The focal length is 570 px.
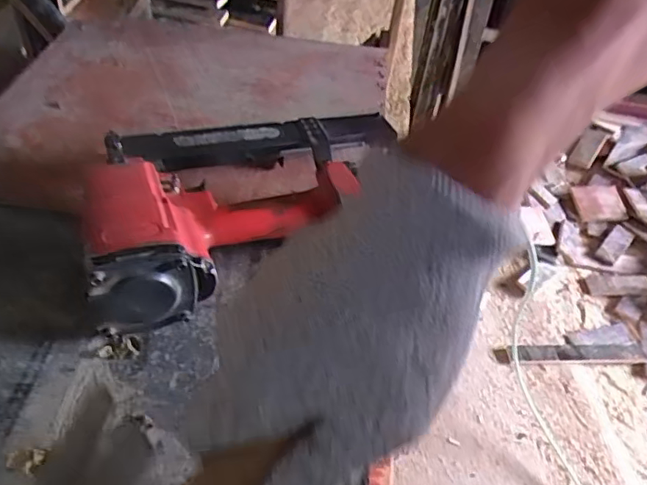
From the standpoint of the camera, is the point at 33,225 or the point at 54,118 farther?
the point at 54,118

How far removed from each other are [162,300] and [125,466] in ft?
0.92

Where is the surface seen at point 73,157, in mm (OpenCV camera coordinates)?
(-260, -88, 588)

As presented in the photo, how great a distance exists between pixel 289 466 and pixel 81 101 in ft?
1.94

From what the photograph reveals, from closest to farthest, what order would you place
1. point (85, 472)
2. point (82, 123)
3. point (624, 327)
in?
point (85, 472)
point (82, 123)
point (624, 327)

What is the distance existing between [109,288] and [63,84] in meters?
0.39

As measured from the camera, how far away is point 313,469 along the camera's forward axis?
187 millimetres

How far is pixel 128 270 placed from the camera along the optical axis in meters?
0.40

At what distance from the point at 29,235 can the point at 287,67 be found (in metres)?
0.41

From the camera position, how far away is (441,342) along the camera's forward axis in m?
0.18

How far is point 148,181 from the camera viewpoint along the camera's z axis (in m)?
0.48

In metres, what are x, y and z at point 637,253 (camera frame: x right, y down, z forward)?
(1.048, 0.038, 1.887)

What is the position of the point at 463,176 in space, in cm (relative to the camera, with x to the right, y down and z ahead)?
(4.8, -2.2, 19.2)

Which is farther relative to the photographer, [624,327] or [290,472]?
[624,327]

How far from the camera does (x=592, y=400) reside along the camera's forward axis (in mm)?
1466

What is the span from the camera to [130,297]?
40.9cm

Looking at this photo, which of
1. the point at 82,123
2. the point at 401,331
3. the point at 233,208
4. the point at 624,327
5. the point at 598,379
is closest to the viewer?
the point at 401,331

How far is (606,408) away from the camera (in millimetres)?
1465

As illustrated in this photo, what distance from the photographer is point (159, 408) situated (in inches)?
16.01

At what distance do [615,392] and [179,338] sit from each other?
1.41 m

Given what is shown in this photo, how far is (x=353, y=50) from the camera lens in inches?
32.49
